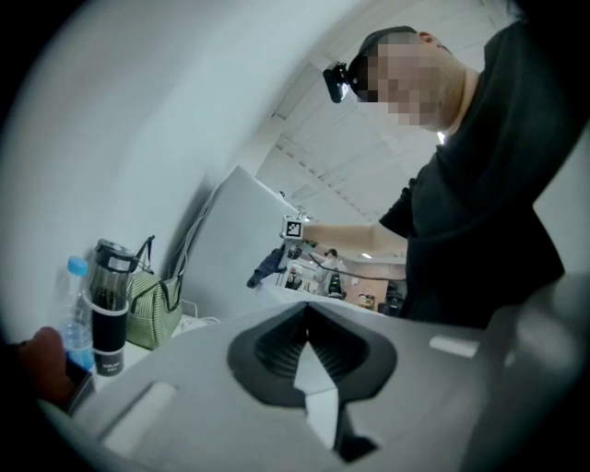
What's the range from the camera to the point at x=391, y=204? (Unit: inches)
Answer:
96.0
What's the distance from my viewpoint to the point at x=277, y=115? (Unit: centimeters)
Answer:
150.0
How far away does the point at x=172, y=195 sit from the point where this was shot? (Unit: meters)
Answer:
0.377
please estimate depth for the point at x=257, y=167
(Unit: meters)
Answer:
1.334
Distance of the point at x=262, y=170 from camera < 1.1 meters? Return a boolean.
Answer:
false
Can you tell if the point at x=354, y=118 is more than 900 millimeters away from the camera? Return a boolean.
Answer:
true
